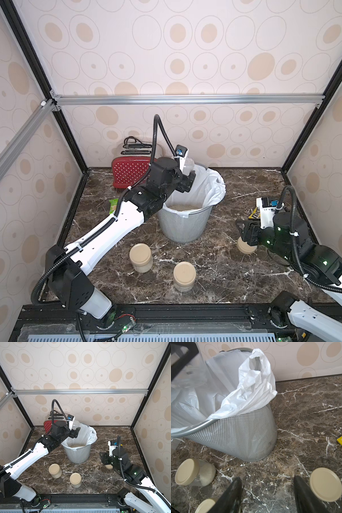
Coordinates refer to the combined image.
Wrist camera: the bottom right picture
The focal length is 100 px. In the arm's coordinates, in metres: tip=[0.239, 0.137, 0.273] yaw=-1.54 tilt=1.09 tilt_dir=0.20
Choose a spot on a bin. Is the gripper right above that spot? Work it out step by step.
Bin: at (246, 436)
Where the gripper would land: (294, 492)
Gap right in the image ≈ -0.089 m
Gap up in the image ≈ 0.108 m
Image right, in the arm's axes = (cos(yaw), sin(yaw)) = (cos(-1.54), sin(-1.54)) = (0.031, -1.000)
Image up, in the arm's axes = (-sin(yaw), cos(yaw)) = (1.000, 0.031)
Move = gap right × image right + gap up × image up = -0.089 × (0.031, -1.000) + 0.108 × (1.000, 0.031) = (0.105, 0.092) m
New position = tip + move = (0.239, 0.137) + (0.105, 0.092) = (0.344, 0.229) m
Length of the move = √(0.105² + 0.092²) = 0.140 m
Lined up (within 0.02 m)? 0.140 ≥ 0.02, so no
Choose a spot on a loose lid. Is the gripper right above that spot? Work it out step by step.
Loose lid: at (325, 484)
Where the gripper would land: (294, 492)
Gap right in the image ≈ 0.093 m
Gap up in the image ≈ 0.017 m
Image right, in the arm's axes = (cos(yaw), sin(yaw)) = (cos(-1.54), sin(-1.54)) = (0.031, -1.000)
Image up, in the arm's axes = (-sin(yaw), cos(yaw)) = (1.000, 0.031)
Move = gap right × image right + gap up × image up = 0.093 × (0.031, -1.000) + 0.017 × (1.000, 0.031) = (0.020, -0.092) m
New position = tip + move = (0.239, 0.137) + (0.020, -0.092) = (0.259, 0.045) m
Length of the move = √(0.020² + (-0.092)²) = 0.094 m
Lined up (within 0.02 m)? 0.094 ≥ 0.02, so no
